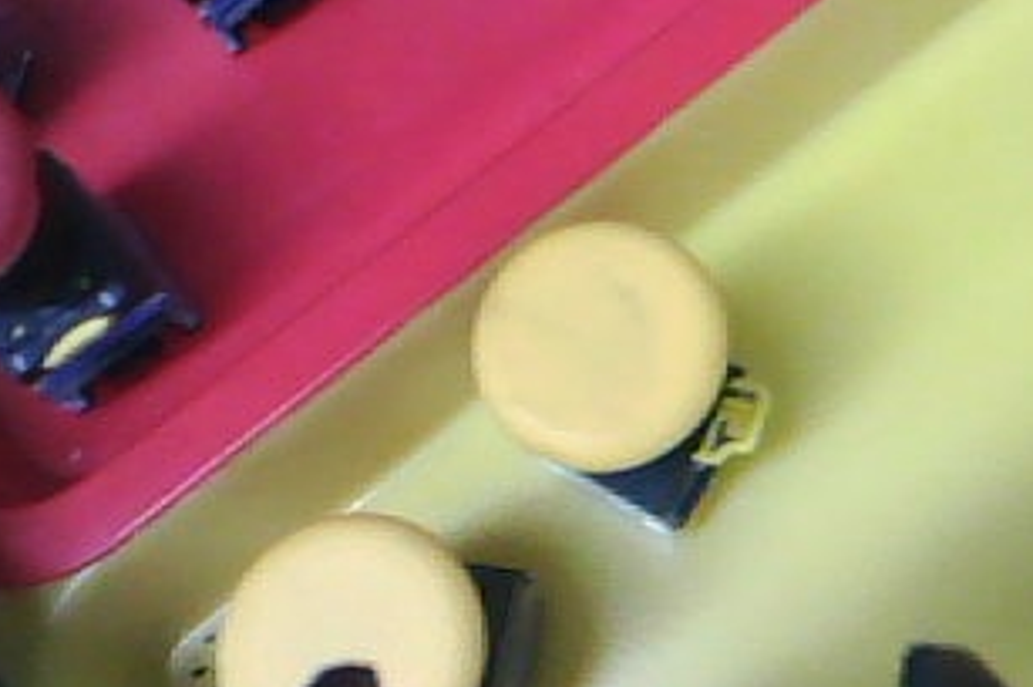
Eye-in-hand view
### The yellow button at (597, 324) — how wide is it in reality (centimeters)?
around 3.8cm

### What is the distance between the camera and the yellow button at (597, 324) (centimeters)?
around 24.9cm

